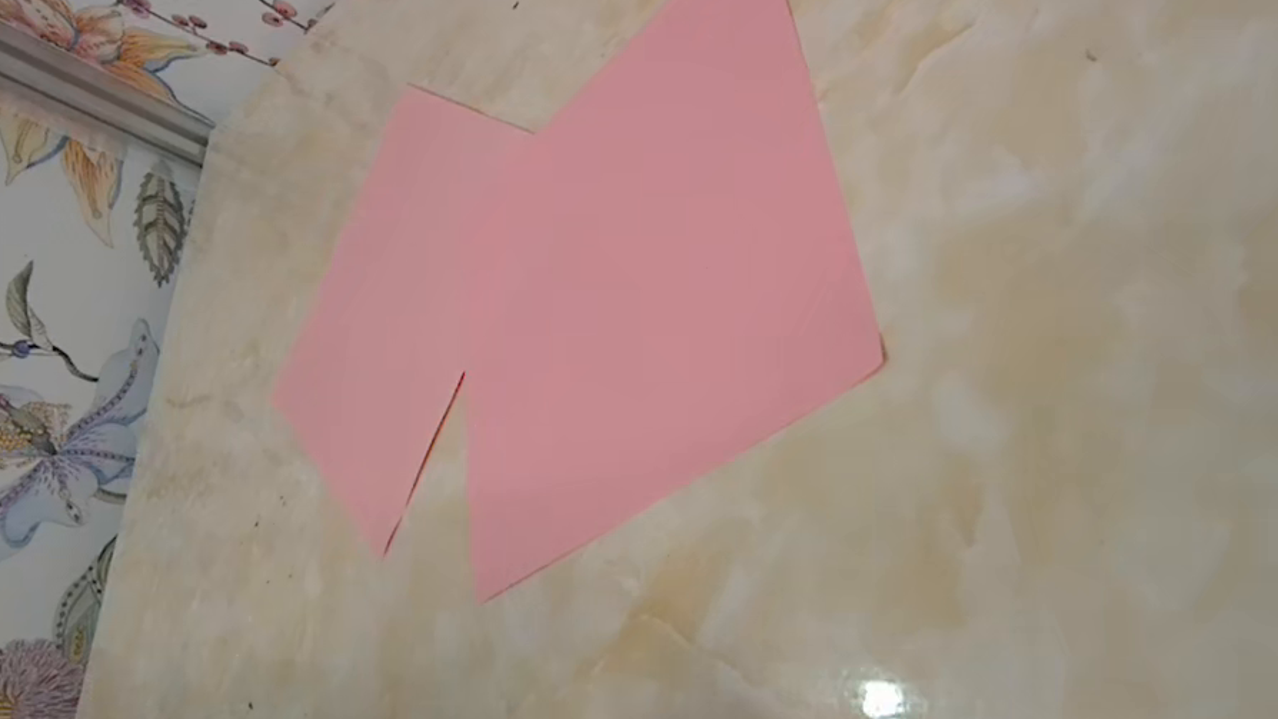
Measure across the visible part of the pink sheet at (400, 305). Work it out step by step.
True span ≈ 18.8 cm
Edge pixels: (326, 481), (481, 115)
Span in pixels = √((481 - 326)² + (481 - 115)²) = 397 px
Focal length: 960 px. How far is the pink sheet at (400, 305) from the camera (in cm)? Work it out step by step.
Distance = focal length × true span / span in pixels = 960 × 18.8 / 397 = 45.5 cm
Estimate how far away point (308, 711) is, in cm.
44.1
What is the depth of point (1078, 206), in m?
0.234
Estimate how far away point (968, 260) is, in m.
0.252
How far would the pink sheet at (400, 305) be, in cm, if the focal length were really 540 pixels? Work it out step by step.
Distance = focal length × true span / span in pixels = 540 × 18.8 / 397 = 25.6 cm
